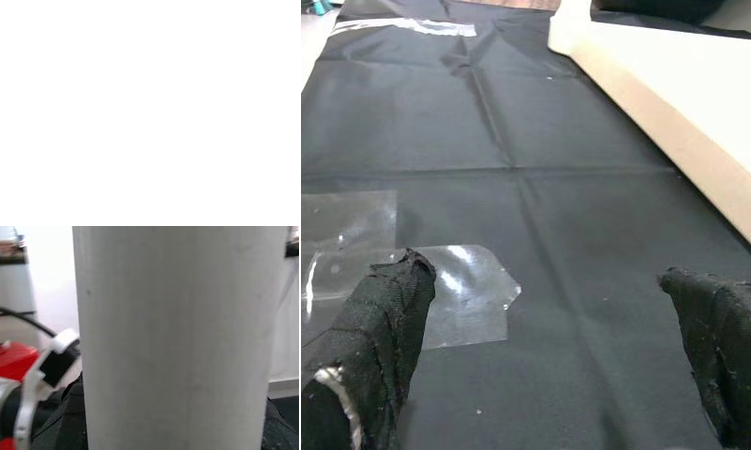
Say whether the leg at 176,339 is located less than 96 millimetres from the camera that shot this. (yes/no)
yes

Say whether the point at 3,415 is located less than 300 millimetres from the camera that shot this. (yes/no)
yes

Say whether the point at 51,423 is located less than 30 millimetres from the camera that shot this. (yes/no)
no

